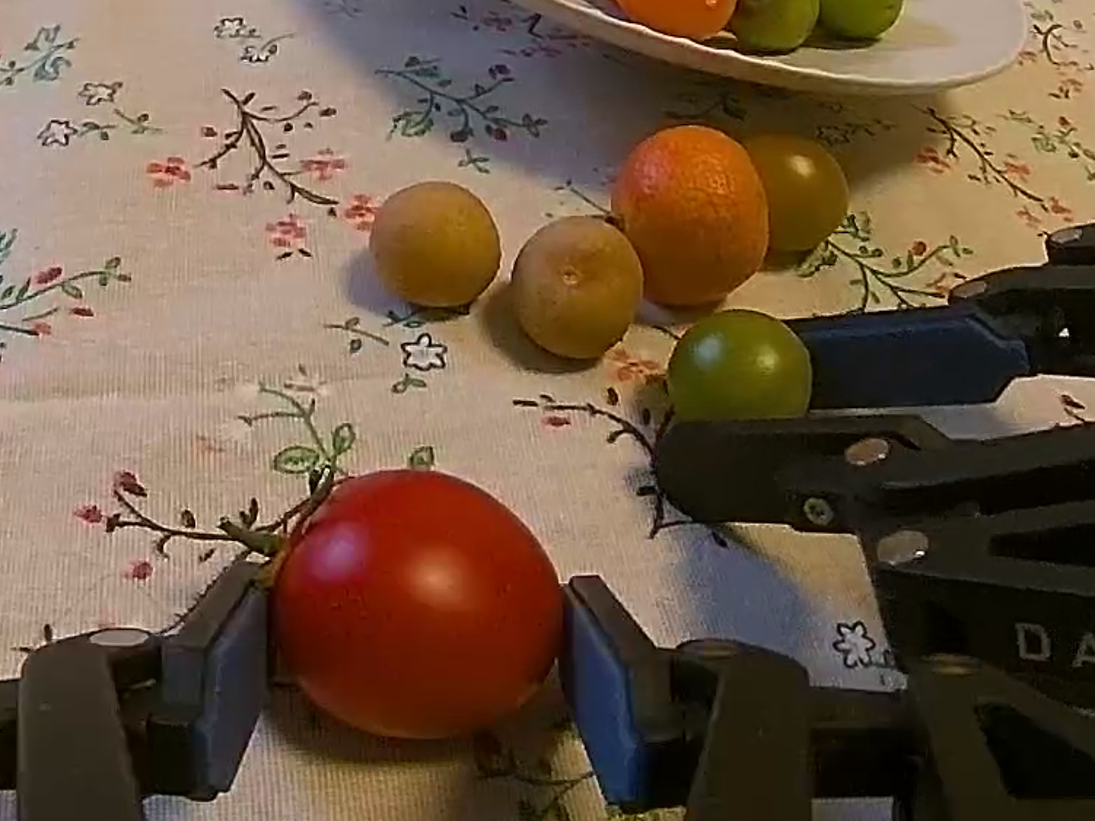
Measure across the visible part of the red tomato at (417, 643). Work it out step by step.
Real size ≈ 3.6 cm
Edges: (417, 470), (417, 741)
Apparent size = 741 - 470 = 271 px
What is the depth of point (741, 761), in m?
0.079
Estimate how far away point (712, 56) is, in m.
0.219
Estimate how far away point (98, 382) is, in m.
0.194
